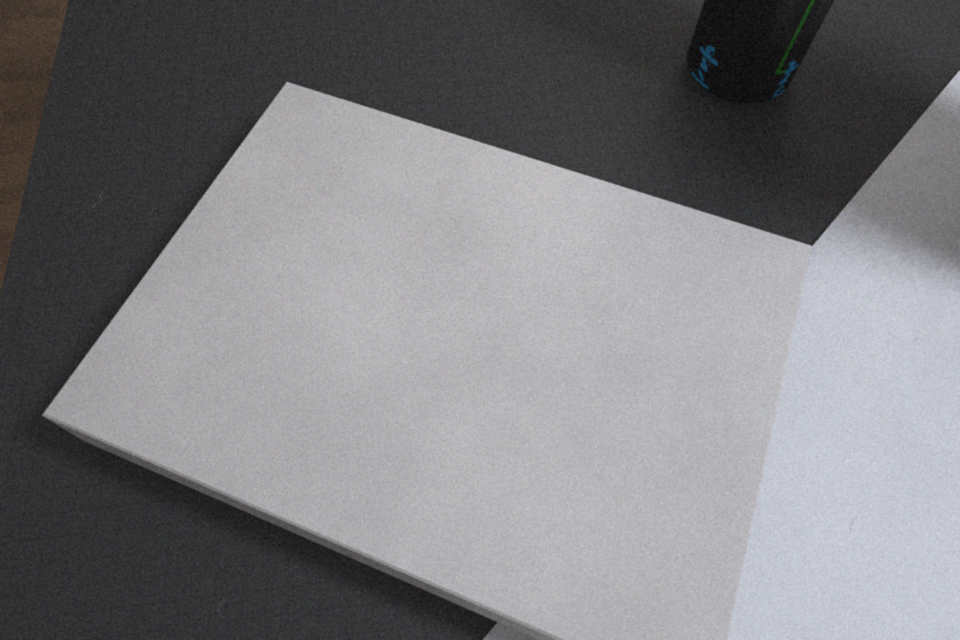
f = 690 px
distance between the box at (460, 371) and the spot at (631, 546) = 3.1 inches
estimated depth of the spot at (313, 221) = 10.5 inches
measured depth of the box at (460, 371) = 9.4 inches
estimated depth of the spot at (640, 587) = 8.1 inches
the spot at (640, 587) to the spot at (300, 213) straight line = 7.1 inches
nearer the camera, the spot at (631, 546) or the spot at (300, 213) = the spot at (631, 546)
the spot at (424, 591) distance to camera = 9.2 inches
